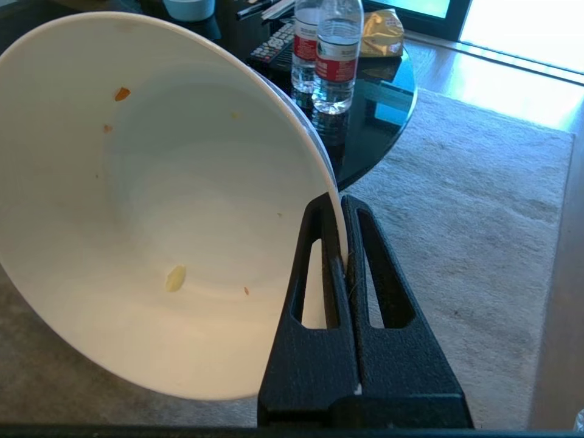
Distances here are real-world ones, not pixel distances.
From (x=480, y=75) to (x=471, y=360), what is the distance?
1293 mm

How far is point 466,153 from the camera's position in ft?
4.197

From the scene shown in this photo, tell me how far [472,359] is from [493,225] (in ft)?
1.380

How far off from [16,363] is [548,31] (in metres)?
2.267

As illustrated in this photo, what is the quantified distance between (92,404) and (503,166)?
4.205 feet

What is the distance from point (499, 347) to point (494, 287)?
159mm

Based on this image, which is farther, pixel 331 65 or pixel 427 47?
pixel 427 47

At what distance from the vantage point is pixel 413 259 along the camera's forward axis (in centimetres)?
98.6

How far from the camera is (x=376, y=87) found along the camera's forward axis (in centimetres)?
70.6

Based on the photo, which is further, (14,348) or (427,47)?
(427,47)

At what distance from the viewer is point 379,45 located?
0.743 meters

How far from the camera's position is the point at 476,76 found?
1.616 metres

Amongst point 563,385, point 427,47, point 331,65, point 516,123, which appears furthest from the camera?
point 427,47

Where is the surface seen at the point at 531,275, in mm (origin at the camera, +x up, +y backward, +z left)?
(-142, -958, -606)

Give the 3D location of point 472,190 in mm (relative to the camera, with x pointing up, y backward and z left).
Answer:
(87, -1162, -547)

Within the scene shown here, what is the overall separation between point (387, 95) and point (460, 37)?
146.8cm

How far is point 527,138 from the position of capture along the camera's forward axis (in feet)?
4.390

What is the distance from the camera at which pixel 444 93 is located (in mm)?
1527

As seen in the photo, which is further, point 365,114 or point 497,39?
point 497,39

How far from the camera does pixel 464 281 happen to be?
0.943 metres

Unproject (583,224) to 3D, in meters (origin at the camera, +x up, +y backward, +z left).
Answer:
(-0.015, -1.080, -0.835)

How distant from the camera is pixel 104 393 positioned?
763mm

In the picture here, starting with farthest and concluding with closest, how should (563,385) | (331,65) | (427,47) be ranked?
1. (427,47)
2. (563,385)
3. (331,65)
